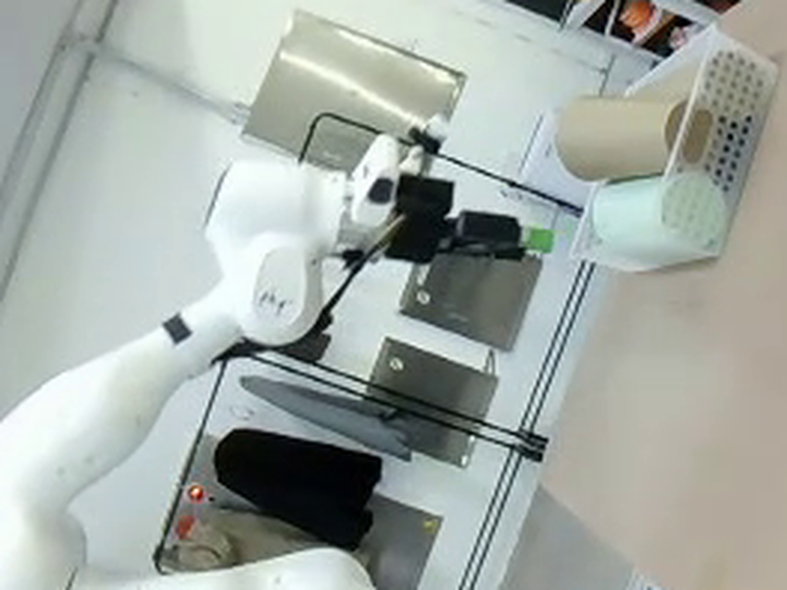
How far should the jaws open to grab the tan cup? Tell me briefly.
Answer:
About 7.2 centimeters across.
